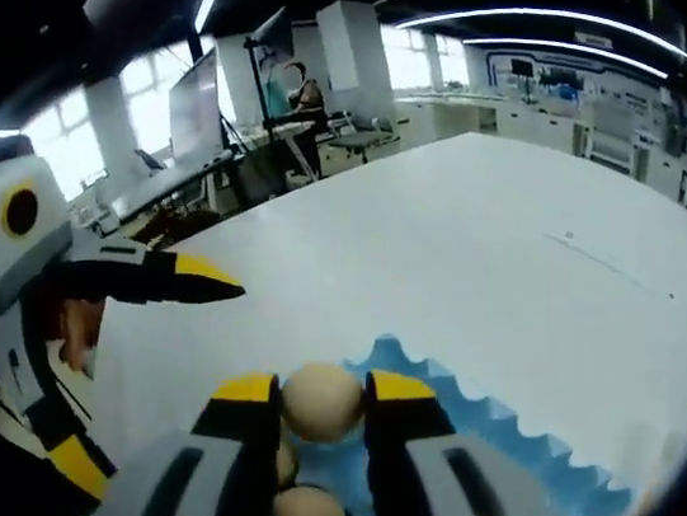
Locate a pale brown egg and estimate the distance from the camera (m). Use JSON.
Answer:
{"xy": [320, 399], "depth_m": 0.099}

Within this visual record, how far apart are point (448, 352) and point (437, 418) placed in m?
0.140

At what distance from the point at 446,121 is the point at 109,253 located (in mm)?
3288

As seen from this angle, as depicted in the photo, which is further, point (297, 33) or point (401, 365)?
point (297, 33)

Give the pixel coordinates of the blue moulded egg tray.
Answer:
(486, 442)

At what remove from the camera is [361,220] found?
395mm

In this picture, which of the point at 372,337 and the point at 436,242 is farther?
the point at 436,242

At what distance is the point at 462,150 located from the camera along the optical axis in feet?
2.168

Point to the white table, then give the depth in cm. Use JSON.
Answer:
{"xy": [447, 253], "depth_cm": 29.8}

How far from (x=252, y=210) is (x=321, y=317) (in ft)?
1.123

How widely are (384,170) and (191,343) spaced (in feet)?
1.684

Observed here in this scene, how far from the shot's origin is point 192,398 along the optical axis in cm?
18.0

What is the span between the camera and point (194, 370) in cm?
20.6

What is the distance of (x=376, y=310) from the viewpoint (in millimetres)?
245

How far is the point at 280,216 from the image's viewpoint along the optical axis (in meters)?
0.458

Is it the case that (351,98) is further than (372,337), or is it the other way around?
(351,98)

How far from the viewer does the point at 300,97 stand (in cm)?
227.5

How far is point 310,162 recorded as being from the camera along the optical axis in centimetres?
227.1

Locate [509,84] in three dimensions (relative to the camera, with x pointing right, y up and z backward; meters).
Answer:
(3.896, 3.858, -4.219)

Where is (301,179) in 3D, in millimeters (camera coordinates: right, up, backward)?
(-362, 683, -2241)
